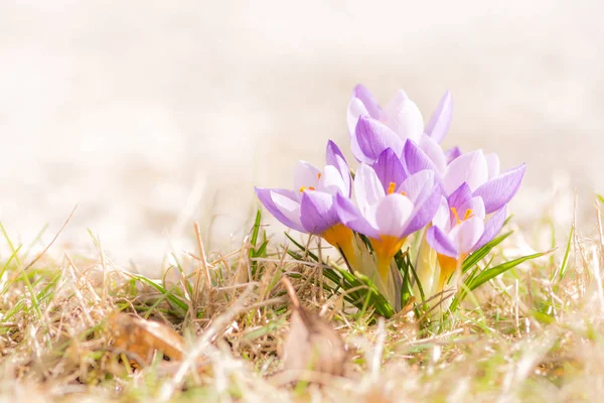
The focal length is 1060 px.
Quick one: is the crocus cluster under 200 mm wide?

Yep

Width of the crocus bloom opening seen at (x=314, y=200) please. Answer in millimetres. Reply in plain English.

Best guess: 42 mm.

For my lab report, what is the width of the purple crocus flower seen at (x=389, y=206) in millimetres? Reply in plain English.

roughly 42 mm

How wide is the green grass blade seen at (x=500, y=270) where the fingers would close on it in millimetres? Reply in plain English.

I'd say 4 mm.

